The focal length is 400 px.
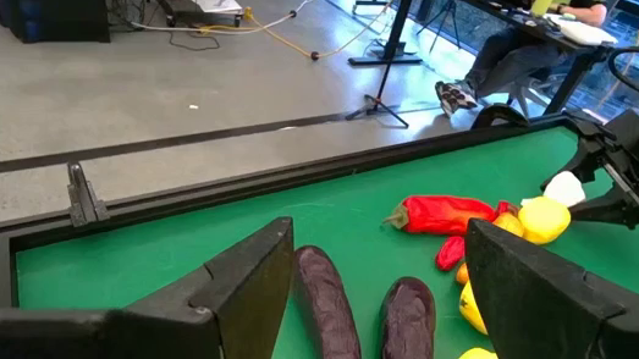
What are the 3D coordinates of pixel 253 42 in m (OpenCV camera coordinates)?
(-0.452, -0.947, 2.722)

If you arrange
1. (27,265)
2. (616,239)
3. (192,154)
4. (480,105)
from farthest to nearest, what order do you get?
(480,105)
(192,154)
(616,239)
(27,265)

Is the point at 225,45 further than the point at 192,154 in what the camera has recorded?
Yes

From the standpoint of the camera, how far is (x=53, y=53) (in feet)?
7.062

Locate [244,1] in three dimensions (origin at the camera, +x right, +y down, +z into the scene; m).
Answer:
(-0.620, -1.486, 3.294)

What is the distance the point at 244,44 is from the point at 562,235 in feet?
8.380

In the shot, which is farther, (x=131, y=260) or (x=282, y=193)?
(x=282, y=193)

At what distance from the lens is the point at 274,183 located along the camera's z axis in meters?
0.409

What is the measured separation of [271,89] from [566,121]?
69.45 inches

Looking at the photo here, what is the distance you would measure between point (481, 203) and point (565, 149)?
0.324 metres

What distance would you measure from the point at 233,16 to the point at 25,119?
157.6 centimetres

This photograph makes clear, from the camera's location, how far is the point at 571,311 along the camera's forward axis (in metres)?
0.060

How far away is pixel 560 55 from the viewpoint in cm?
224.7

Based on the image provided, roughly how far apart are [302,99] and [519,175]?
1814 mm

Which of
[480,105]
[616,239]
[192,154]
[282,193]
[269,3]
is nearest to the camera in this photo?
[282,193]

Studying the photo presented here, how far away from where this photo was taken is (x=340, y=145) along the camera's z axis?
6.474 ft

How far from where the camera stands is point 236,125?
1.945 m

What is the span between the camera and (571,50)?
1663 millimetres

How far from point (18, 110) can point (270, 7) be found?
2.135 m

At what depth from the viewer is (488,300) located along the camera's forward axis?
0.089m

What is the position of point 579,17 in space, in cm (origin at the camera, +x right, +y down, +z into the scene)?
(134.8, -83.9, 195.9)

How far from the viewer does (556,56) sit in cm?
225.6

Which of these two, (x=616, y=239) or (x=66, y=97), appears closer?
(x=616, y=239)
